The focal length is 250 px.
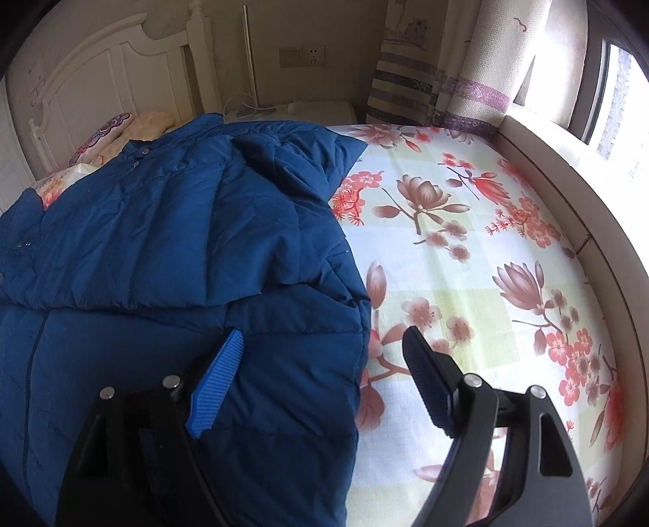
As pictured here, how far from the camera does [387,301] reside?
0.131 metres

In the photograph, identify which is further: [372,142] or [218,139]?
[372,142]

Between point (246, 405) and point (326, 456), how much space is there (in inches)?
1.57

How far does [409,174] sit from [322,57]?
82.8 cm

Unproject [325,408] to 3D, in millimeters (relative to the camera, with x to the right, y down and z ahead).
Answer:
(0, 58, 91)

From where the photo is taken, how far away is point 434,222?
168 millimetres

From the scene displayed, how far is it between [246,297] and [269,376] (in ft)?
0.131

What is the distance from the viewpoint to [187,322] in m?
0.113

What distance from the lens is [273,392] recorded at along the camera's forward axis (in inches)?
3.73

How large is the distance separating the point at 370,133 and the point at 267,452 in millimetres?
307

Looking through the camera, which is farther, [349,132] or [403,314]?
[349,132]

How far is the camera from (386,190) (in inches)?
7.55

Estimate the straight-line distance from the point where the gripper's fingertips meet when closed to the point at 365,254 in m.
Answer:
0.055

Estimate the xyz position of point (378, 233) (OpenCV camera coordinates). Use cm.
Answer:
(3.6, -2.2, 16.2)

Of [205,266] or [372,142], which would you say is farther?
[372,142]

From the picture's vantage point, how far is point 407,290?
0.442 feet

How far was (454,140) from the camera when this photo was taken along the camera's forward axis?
0.246 metres

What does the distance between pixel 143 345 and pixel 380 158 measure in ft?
0.800

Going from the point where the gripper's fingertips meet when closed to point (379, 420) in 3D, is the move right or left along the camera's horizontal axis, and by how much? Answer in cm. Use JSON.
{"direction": "right", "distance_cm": 2.3}

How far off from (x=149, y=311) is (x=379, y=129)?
0.984 ft

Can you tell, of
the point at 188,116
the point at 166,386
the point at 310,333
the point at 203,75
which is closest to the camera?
the point at 166,386

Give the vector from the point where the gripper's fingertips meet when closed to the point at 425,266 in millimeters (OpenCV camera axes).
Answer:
(61, -37, 16)

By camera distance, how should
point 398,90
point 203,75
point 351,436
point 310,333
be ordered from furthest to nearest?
point 203,75, point 398,90, point 310,333, point 351,436

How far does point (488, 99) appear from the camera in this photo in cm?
20.4

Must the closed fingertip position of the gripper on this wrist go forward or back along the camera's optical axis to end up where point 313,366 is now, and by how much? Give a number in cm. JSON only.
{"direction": "back", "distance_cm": 2.9}

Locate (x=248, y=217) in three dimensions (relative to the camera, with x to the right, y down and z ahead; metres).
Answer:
(-0.041, -0.026, 0.128)

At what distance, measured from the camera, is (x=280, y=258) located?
0.116 metres
